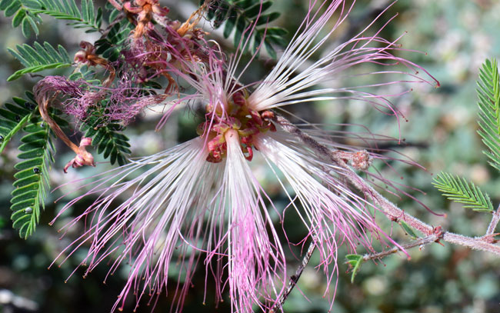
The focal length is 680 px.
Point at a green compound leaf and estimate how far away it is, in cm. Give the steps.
Pixel: (31, 177)
Opposite edges: (23, 237), (38, 115)
Size in the image = √((38 - 23)² + (237 - 115)²) = 123 px
Real size ≈ 2.0 cm
Depth = focal length · real size / size in the image = 680 · 2.0 / 123 = 11.1 cm
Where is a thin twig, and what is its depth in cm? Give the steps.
Pixel: (404, 246)
Opposite edges: (363, 259), (439, 237)
Size in the image = √((439 - 363)² + (259 - 237)²) = 79 px
Real size ≈ 1.2 cm
Depth = focal length · real size / size in the image = 680 · 1.2 / 79 = 10.3 cm
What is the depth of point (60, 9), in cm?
10.8
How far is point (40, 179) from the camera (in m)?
0.11
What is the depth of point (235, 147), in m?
0.11
